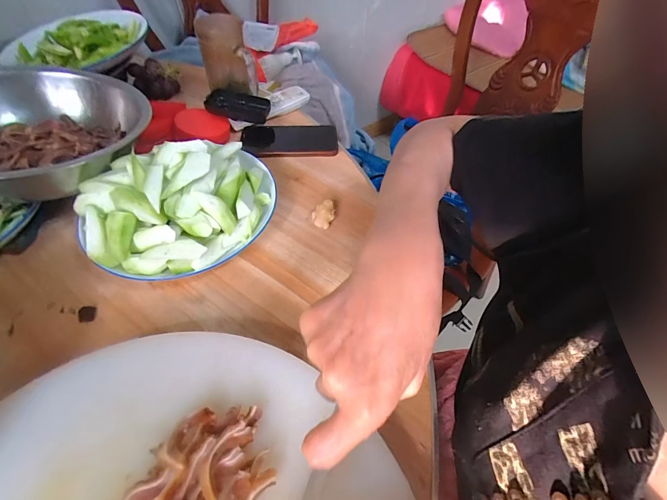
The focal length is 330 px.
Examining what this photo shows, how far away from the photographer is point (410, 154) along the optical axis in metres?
0.309

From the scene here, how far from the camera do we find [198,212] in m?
0.394

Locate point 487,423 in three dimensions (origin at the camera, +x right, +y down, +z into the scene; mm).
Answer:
(113, 127, 244)

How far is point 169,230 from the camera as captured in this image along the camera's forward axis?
0.374 meters

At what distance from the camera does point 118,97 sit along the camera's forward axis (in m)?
0.498

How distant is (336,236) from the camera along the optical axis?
1.481 ft

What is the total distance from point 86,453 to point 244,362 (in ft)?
0.447

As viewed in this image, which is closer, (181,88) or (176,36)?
(181,88)

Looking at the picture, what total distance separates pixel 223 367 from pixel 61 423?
132 millimetres

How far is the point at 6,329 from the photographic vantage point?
365 millimetres

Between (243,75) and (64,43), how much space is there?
285 mm

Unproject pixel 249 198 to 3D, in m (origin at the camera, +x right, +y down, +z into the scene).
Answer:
(-0.108, -0.066, 0.428)

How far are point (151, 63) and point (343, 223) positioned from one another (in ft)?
1.599

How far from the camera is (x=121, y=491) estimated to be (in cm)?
25.6

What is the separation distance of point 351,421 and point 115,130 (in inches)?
21.94

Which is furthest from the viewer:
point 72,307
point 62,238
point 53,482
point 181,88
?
point 181,88

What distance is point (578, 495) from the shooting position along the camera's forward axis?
18.4cm

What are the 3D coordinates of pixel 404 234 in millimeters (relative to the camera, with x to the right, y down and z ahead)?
(50, -11, 234)

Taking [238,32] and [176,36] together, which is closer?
[238,32]

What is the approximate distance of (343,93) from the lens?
0.967 metres

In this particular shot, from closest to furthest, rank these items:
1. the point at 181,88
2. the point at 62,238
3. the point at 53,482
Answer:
1. the point at 53,482
2. the point at 62,238
3. the point at 181,88

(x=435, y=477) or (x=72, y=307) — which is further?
(x=72, y=307)

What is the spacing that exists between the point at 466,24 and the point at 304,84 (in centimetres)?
42.1
